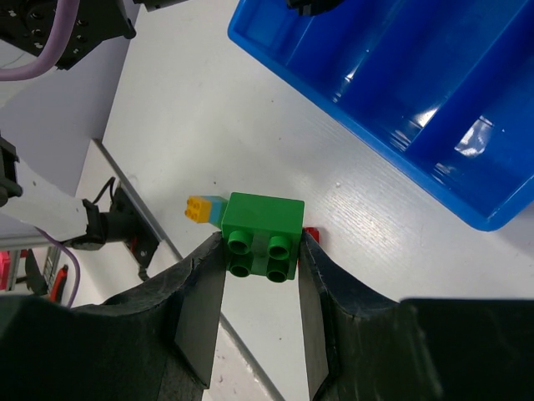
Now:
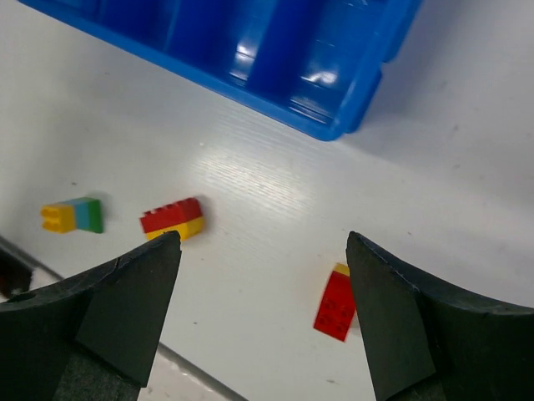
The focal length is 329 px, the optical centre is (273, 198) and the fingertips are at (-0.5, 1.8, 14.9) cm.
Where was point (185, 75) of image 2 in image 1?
[348, 127]
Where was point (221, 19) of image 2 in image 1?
[397, 85]
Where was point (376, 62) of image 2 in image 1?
out of view
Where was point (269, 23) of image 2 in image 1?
[447, 101]
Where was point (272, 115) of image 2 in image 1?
[428, 190]
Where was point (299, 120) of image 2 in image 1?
[456, 202]
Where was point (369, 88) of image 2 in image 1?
out of view
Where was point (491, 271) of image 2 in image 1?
out of view
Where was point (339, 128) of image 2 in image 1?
[496, 220]
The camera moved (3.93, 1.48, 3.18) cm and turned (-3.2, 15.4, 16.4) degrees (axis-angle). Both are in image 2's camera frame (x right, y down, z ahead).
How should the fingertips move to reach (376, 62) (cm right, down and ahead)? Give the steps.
Same point in image 1: out of view, so can't triangulate
Estimated depth ≈ 19.8 cm
Right of the camera ≈ 6.3 cm
Down from the camera ≈ -8.3 cm
From the fingertips = (right, down, depth) - fingertips = (6.3, -8.3, 19.8) - (-0.5, 1.8, 14.9) = (6.8, -10.1, 4.9) cm
Is that point where the fingertips would close? no
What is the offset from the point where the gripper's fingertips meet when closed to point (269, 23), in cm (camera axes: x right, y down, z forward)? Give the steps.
Same point in image 1: (447, 101)
Lens distortion: small
Without the rotation = (447, 101) rotated by (3.2, -15.4, -16.4) degrees = (316, 60)
Parallax in x = 316 - 269 = 47 px
Pixels from centre = 316 - 273 = 43 px
Depth = (focal length * move right - pixels from centre * move ahead) / parallax = (329 * 3.93 - 43 * 3.18) / 47 = (1292.97 - 136.74) / 47 = 1156.23 / 47 = 24.6 cm
Right of the camera = (x - centre x) * depth / focal length = (269 - 273) * 24.6 / 329 = -0.3 cm
Down from the camera = (y - centre y) * depth / focal length = (23 - 198) * 24.6 / 329 = -13.1 cm
From the fingertips = (right, down, depth) - fingertips = (-0.3, -13.1, 24.6) - (-0.5, 1.8, 14.9) = (0.2, -14.9, 9.7) cm
Is that point where the fingertips would close? no
